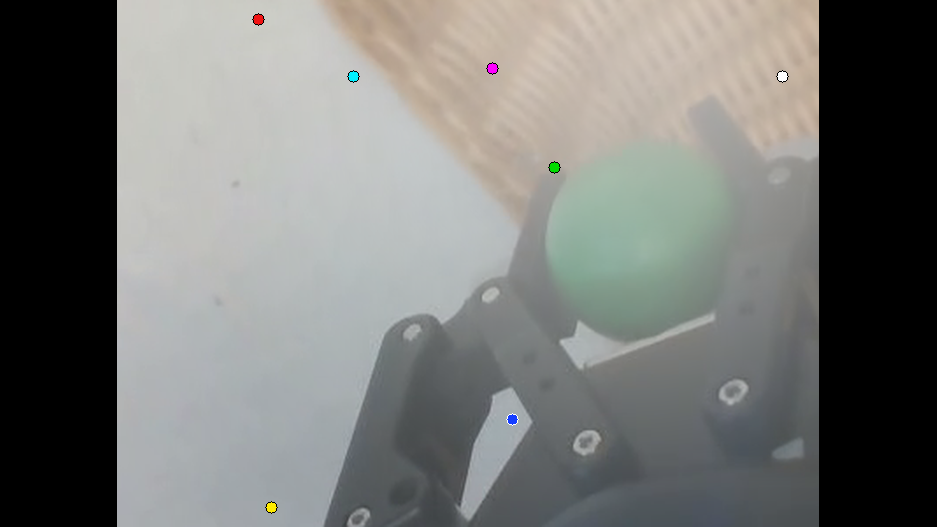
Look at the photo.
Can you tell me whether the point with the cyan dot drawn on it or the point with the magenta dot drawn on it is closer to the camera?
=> the point with the magenta dot drawn on it
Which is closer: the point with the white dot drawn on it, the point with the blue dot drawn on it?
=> the point with the white dot drawn on it
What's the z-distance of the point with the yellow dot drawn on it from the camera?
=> about 48.4 centimetres
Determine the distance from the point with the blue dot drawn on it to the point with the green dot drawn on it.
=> about 16.5 centimetres
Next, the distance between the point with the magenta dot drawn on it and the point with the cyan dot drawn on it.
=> about 6.6 centimetres
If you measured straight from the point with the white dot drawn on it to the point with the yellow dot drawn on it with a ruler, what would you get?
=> about 29.6 centimetres
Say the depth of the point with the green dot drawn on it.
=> about 30.9 centimetres
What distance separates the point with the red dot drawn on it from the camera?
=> about 34.3 centimetres
